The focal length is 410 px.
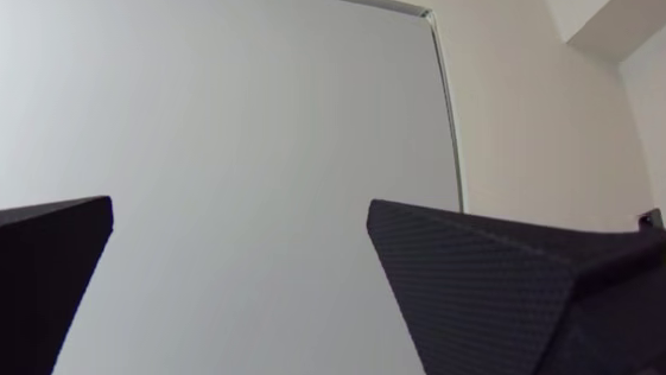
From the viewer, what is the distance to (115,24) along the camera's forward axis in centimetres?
64.1

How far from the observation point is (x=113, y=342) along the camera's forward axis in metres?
0.542

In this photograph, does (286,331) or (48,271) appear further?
(286,331)

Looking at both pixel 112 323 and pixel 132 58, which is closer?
pixel 112 323

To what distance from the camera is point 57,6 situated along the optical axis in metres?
0.603

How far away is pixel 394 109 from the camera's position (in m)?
0.797

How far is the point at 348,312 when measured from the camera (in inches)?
26.78

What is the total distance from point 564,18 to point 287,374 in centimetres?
120.2

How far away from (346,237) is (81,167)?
461 mm

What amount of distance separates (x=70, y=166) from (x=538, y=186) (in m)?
0.969

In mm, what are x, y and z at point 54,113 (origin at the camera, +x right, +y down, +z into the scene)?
(-472, -112, 571)

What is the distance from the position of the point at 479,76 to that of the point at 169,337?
831 millimetres

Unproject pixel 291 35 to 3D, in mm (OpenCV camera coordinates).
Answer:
(-76, -298, 759)

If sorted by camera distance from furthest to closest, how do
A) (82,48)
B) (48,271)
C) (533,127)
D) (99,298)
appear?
1. (533,127)
2. (82,48)
3. (99,298)
4. (48,271)

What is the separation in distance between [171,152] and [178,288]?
0.743 ft

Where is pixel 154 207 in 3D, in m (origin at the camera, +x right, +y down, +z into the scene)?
(-0.279, 0.038, 0.608)

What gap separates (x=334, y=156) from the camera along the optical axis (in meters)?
0.731

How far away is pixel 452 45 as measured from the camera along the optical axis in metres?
0.890

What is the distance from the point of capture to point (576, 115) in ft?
3.325

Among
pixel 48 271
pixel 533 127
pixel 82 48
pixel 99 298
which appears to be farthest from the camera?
pixel 533 127

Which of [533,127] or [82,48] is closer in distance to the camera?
[82,48]

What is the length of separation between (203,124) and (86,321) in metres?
0.388

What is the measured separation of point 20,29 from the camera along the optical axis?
1.862 ft
